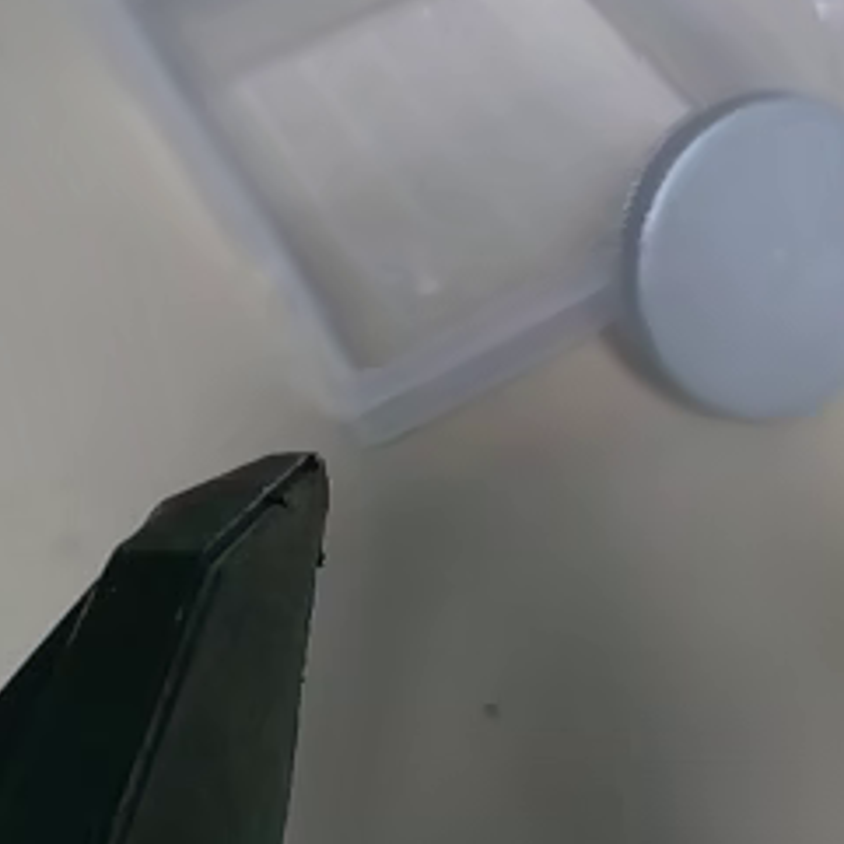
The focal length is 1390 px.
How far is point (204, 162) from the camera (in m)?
0.257
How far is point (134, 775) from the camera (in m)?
0.079
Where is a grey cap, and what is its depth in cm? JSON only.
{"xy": [761, 260], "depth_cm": 21.1}
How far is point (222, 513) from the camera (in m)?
0.106
